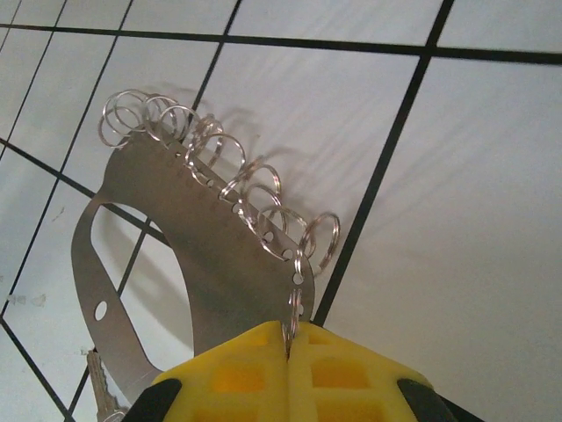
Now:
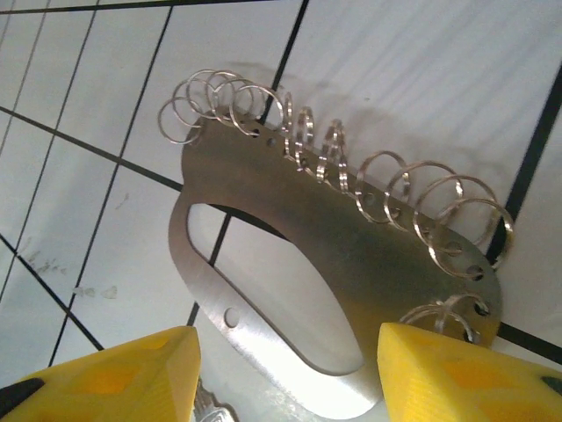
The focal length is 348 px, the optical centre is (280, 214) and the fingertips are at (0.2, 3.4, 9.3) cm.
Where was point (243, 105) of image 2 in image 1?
[167, 122]
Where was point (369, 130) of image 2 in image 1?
[256, 153]
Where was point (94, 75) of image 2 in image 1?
[46, 91]
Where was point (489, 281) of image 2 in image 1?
[307, 285]
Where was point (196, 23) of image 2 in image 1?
[135, 51]
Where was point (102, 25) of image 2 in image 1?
[57, 45]
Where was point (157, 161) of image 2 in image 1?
[91, 178]
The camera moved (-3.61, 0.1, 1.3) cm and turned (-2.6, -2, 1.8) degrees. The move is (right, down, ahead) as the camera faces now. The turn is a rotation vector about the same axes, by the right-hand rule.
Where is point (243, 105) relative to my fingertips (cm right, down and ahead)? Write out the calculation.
Match in image 1: (167, 122)
Lens distortion: small
With the camera's turn undone = (167, 122) rotated by (2.6, 2, -1.8) degrees = (176, 109)
Shift in x = 176 - 243 = -67 px
Pixels from centre = 176 - 280 = -104 px
Depth = (focal length · move right - pixels from centre · move ahead) / shift = (348 · (-3.61) - (-104) · 1.3) / (-67) = (-1256.28 - (-135.2)) / (-67) = -1121.08 / (-67) = 16.7 cm
Right of the camera = (x - centre x) · depth / focal length = (243 - 280) · 16.7 / 348 = -1.8 cm
Down from the camera = (y - centre y) · depth / focal length = (105 - 214) · 16.7 / 348 = -5.2 cm
From the fingertips = (right, down, depth) - fingertips = (-1.8, -5.2, 16.7) - (0.2, 3.4, 9.3) = (-2.0, -8.6, 7.4) cm
Between the fingers? no
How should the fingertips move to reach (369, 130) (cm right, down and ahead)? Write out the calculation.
Match in image 1: (256, 153)
Lens distortion: small
With the camera's turn undone = (256, 153) rotated by (2.6, 2, -1.8) degrees = (266, 137)
Shift in x = 266 - 369 = -103 px
Pixels from centre = 266 - 280 = -14 px
Depth = (focal length · move right - pixels from centre · move ahead) / shift = (348 · (-3.61) - (-14) · 1.3) / (-103) = (-1256.28 - (-18.2)) / (-103) = -1238.08 / (-103) = 12.0 cm
Right of the camera = (x - centre x) · depth / focal length = (369 - 280) · 12.0 / 348 = 3.1 cm
Down from the camera = (y - centre y) · depth / focal length = (130 - 214) · 12.0 / 348 = -2.9 cm
From the fingertips = (right, down, depth) - fingertips = (3.1, -2.9, 12.0) - (0.2, 3.4, 9.3) = (2.9, -6.3, 2.7) cm
Between the fingers? no
